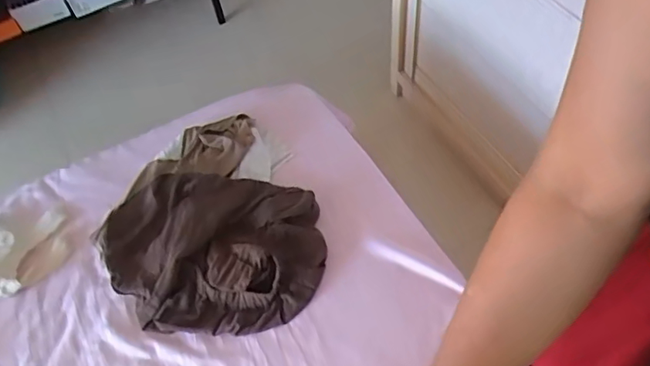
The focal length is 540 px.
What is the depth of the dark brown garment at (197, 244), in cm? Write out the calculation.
Edge pixels: (99, 253), (327, 253)
True size ~ 37.2 cm
Size in the image = 327 - 99 = 228 px
Depth = focal length * true size / size in the image = 540 * 37.2 / 228 = 88.1 cm
